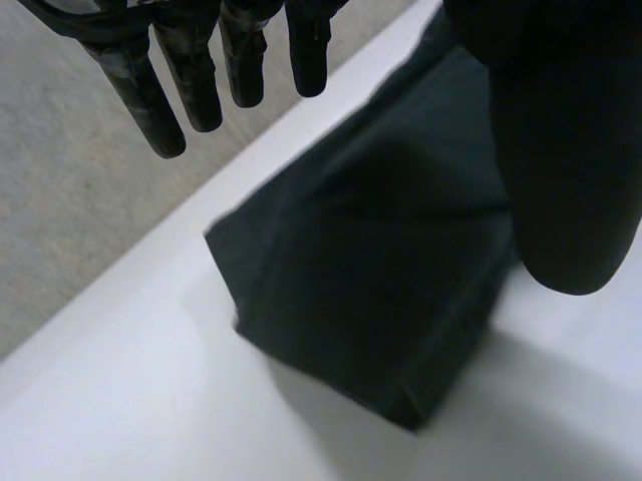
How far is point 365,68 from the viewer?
1.952 feet

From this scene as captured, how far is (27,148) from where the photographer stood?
481mm

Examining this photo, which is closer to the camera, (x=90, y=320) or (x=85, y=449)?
(x=85, y=449)

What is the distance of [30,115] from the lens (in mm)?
475

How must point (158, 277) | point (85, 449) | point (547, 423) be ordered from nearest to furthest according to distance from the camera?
point (547, 423) < point (85, 449) < point (158, 277)

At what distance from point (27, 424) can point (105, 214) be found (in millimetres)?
269

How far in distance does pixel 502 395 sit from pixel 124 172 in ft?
1.723

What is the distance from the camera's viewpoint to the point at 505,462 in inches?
8.00

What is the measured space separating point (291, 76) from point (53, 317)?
495 millimetres

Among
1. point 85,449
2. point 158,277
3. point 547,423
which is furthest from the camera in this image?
point 158,277

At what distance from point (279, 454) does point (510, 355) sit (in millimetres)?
157

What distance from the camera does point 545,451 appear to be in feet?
0.651

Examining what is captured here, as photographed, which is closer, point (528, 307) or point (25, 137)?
point (528, 307)

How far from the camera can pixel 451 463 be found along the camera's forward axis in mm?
212

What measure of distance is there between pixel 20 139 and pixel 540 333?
0.582 metres

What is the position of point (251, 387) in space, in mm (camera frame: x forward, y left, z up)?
(294, 53, -108)

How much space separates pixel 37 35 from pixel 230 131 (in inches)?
9.90

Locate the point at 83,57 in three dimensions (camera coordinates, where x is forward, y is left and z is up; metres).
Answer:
(0.487, 0.298, 0.233)

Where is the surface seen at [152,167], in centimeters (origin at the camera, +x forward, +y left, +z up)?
(55.8, 24.0, 10.8)

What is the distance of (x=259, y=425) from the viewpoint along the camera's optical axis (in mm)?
271

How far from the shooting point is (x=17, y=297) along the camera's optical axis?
51.1 cm

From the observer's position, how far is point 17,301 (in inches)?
20.17
